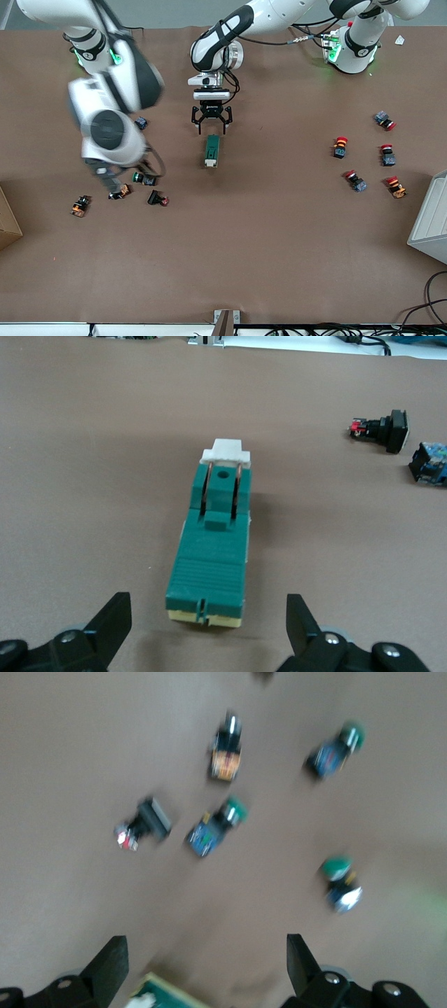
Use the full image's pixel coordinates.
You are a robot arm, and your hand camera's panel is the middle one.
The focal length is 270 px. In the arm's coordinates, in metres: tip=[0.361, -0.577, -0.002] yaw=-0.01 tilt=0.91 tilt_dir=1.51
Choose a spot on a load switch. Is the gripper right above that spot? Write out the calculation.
Load switch: pixel (213, 560)
Going straight down, the gripper lands at: (208, 609)
Offset right in the image ≈ 0.002 m
Offset up in the image ≈ 0.021 m
Image right, in the arm's axes = (cos(yaw), sin(yaw)) = (cos(-0.01), sin(-0.01)) = (1.000, -0.010)
Image up, in the arm's axes = (-sin(yaw), cos(yaw)) = (0.010, 1.000)
Move = offset right × image right + offset up × image up = 0.002 × (1.000, -0.010) + 0.021 × (0.010, 1.000) = (0.002, 0.021) m
New position = tip + move = (0.361, -0.577) + (0.002, 0.021) = (0.363, -0.556) m
Distance to move = √(0.002² + 0.021²) = 0.021 m
Lined up (within 0.02 m)? 0.021 ≥ 0.02, so no
